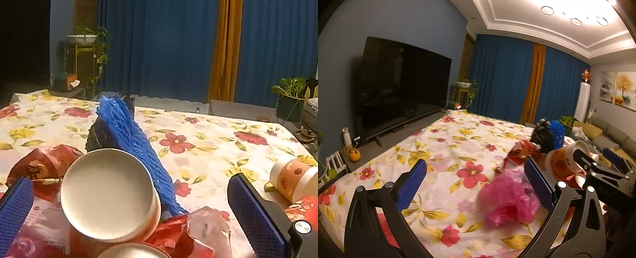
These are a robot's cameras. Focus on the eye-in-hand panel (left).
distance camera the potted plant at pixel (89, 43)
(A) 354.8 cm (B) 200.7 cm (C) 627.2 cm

B

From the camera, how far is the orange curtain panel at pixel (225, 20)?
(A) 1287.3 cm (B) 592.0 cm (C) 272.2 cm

C

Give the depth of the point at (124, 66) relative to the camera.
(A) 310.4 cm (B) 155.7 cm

A

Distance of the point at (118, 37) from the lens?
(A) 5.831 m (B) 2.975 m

B

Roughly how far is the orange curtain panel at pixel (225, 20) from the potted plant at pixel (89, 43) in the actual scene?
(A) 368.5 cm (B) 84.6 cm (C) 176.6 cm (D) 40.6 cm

C

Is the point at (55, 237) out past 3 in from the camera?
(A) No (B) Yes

B

